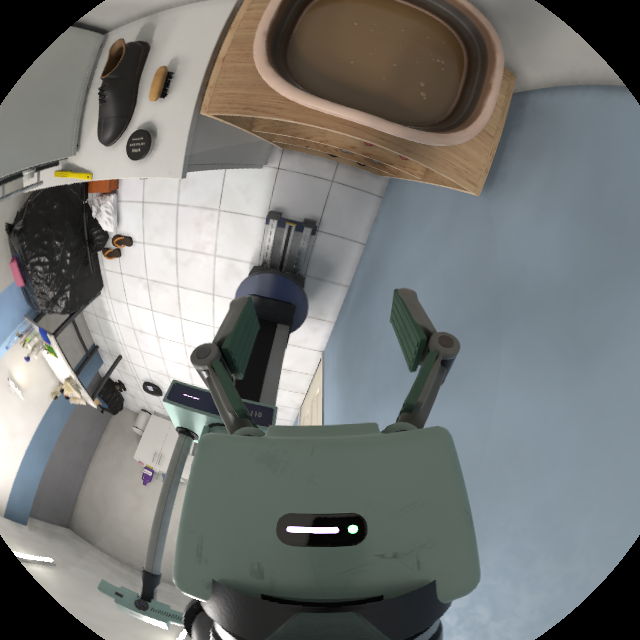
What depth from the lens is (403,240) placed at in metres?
0.802

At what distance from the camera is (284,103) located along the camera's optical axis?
0.874 feet

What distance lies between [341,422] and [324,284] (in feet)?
2.794

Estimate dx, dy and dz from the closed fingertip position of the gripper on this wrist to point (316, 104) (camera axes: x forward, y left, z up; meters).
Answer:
(0.057, 0.006, 0.254)

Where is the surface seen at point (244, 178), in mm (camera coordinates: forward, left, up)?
(1079, 419, 786)

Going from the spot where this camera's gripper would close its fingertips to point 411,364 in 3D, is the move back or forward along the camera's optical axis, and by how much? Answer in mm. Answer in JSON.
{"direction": "back", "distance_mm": 28}

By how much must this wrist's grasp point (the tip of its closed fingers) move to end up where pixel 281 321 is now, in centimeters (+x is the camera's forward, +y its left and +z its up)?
(120.6, 22.6, -1.3)

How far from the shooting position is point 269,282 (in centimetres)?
120.9

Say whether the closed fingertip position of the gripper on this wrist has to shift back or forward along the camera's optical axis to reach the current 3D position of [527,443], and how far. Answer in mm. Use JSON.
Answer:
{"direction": "forward", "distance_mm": 67}

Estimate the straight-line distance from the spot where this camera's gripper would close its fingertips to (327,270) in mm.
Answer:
1323

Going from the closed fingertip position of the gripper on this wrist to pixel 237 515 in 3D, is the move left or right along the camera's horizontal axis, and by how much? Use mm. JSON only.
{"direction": "left", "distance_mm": 20}

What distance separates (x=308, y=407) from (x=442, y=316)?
65.80 inches

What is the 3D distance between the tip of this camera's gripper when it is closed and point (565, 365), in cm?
33.5

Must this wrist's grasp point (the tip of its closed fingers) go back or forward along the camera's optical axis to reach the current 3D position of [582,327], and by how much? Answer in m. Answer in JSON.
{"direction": "forward", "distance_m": 0.025}

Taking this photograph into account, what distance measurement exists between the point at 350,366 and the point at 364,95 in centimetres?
104.0

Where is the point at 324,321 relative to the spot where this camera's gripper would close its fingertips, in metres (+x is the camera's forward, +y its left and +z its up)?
(1.521, -0.030, -0.015)

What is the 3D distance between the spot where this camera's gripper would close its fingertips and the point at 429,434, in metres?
0.096

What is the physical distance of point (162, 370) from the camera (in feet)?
6.818

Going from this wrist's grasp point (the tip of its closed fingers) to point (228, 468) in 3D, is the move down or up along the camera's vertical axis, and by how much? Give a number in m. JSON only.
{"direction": "down", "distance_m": 0.041}

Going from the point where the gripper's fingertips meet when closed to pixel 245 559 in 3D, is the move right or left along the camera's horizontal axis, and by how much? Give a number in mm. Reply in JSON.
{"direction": "left", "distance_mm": 18}
